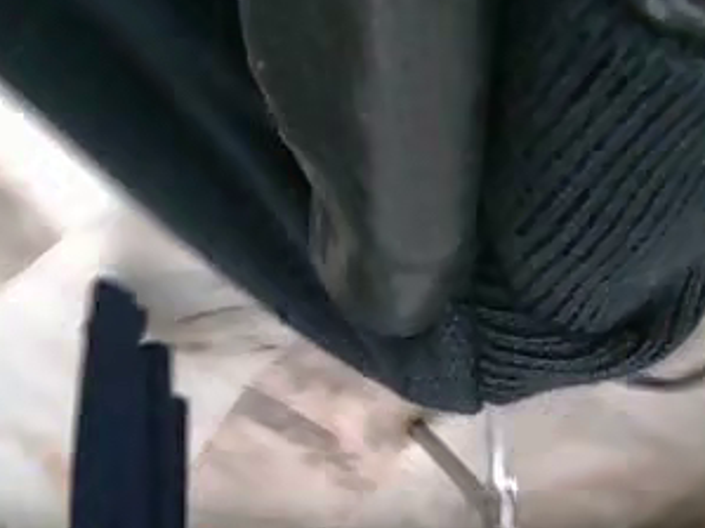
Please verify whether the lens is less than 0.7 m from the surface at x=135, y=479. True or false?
false
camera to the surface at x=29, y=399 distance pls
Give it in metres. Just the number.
1.221
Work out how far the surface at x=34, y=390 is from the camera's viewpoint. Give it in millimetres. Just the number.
1212
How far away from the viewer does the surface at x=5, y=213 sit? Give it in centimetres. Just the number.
102.3
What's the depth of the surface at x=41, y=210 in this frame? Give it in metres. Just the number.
1.026
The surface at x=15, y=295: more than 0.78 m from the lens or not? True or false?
true
